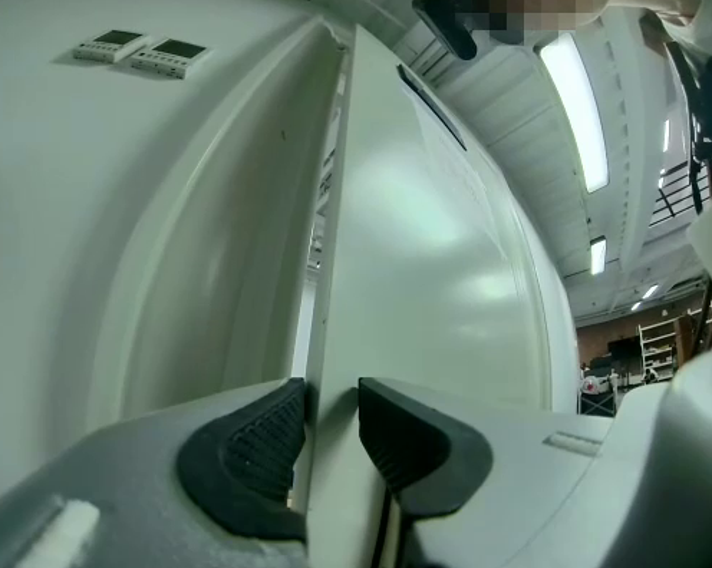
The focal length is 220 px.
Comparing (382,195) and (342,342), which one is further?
(382,195)

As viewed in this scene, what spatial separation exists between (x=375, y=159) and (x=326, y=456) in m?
0.225

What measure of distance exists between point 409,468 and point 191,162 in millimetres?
230

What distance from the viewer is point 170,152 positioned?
11.6 centimetres

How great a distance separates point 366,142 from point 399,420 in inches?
8.21

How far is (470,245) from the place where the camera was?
0.296 meters

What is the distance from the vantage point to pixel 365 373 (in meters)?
0.127

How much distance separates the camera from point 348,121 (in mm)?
166

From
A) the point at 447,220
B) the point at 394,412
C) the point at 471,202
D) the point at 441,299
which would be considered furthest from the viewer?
the point at 471,202

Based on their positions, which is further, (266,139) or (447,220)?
(447,220)

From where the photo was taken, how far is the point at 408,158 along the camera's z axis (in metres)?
0.233

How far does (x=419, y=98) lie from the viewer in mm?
396

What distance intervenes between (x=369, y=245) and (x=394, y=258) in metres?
0.024

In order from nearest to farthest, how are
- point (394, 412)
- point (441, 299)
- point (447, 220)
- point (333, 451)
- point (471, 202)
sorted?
point (394, 412), point (333, 451), point (441, 299), point (447, 220), point (471, 202)

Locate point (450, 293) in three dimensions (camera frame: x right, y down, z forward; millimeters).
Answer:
(95, 10, 213)

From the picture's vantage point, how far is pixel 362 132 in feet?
0.580

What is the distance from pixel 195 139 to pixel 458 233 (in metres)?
0.308

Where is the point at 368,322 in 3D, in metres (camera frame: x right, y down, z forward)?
(0.008, 0.024, 0.135)

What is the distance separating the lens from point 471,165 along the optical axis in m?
0.504

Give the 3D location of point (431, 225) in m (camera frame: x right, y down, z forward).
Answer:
(0.080, -0.061, 0.222)

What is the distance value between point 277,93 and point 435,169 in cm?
23.2

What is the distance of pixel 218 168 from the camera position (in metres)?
0.137
